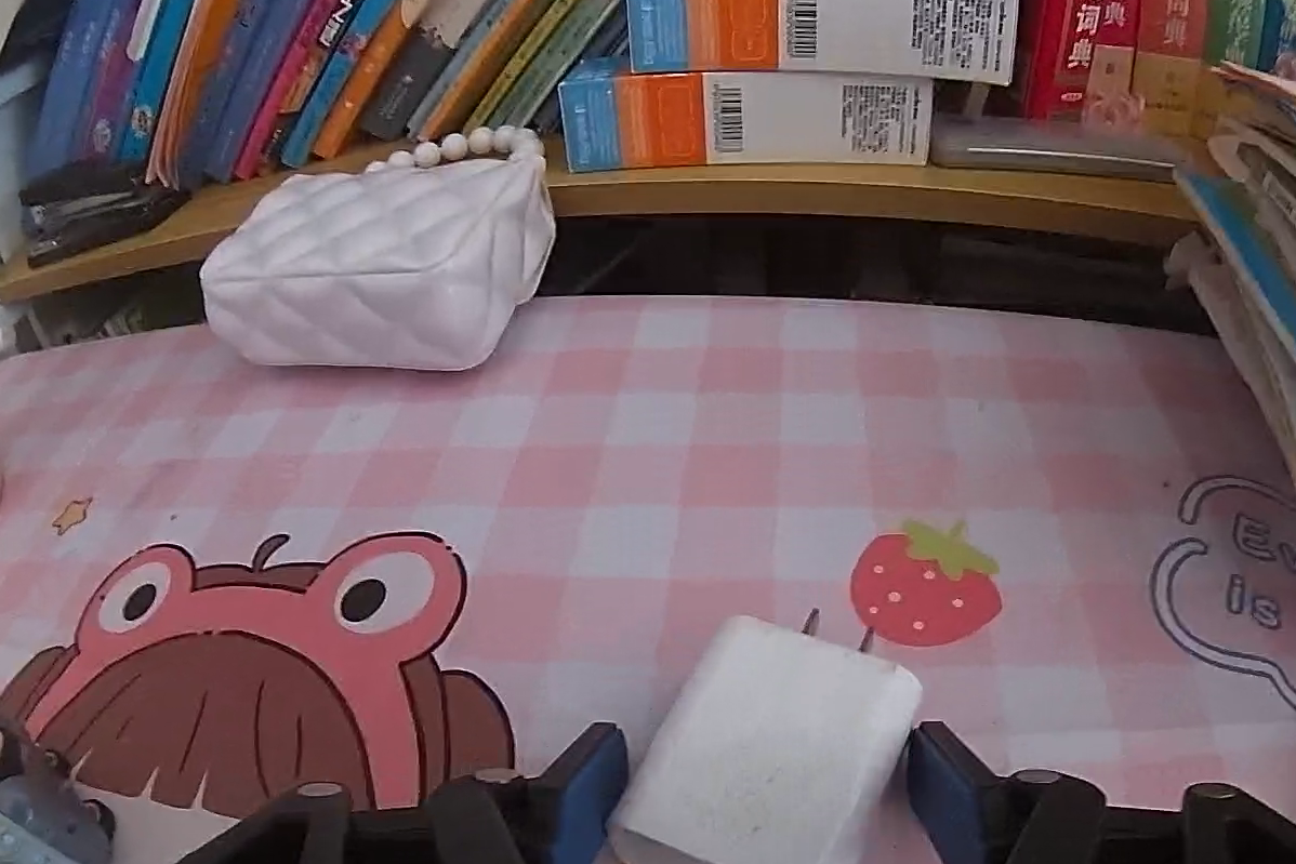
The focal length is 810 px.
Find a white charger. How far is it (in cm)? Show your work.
Pixel: (752, 794)
Edge pixels: (661, 726), (868, 815)
Size in pixels = sqrt((868 - 661)^2 + (815 - 726)^2) = 225 px
Real size ≈ 4.0 cm
Depth = focal length * real size / size in pixels = 810 * 4.0 / 225 = 14.4 cm
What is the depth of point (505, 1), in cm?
29.2
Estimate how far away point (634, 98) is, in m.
0.27
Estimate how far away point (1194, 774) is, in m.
0.16
